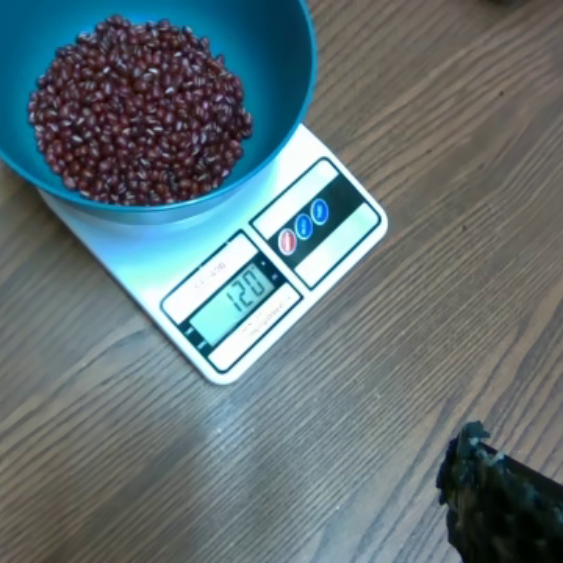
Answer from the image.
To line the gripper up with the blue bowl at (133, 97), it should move 42 millimeters left and 41 millimeters up.
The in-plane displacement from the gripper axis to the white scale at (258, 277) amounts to 29 millimeters right and 56 millimeters down.
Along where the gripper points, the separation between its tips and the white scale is 200 millimeters.
